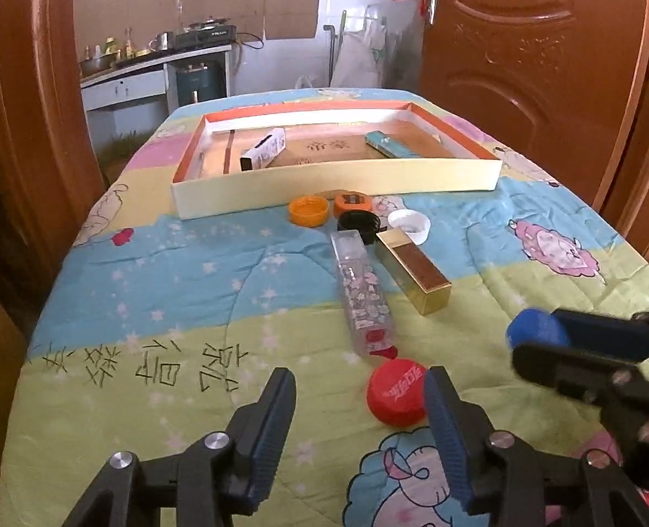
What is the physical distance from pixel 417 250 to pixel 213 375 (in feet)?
0.441

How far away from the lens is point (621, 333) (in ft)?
0.327

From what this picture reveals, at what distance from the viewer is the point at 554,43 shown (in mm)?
484

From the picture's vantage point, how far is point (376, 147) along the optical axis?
0.353 m

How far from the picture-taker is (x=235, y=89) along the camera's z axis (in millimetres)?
1799

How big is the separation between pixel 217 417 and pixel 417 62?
178.5 cm

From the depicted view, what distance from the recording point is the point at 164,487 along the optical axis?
6.2 cm

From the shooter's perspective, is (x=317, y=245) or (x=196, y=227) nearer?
(x=317, y=245)

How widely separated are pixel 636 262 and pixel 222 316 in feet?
1.201

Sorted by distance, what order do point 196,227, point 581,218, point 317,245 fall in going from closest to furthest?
point 317,245 → point 196,227 → point 581,218

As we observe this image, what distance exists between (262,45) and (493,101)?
1606 mm

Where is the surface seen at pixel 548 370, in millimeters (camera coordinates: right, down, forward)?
(84, 40, 102)

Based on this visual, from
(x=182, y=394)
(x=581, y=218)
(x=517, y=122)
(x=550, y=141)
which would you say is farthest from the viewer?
(x=517, y=122)

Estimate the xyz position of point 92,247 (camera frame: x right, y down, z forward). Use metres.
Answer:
(-0.194, -0.017, 0.232)

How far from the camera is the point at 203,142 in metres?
0.381

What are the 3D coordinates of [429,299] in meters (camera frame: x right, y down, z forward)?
(0.056, 0.019, 0.174)

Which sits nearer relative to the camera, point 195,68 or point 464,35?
point 464,35

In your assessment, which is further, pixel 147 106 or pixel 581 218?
pixel 147 106

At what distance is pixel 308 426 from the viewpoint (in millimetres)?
132

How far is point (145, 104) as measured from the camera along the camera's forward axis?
5.400 feet

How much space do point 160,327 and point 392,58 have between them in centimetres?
182.5

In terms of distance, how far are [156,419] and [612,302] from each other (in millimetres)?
302

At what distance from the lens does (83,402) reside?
0.131 meters
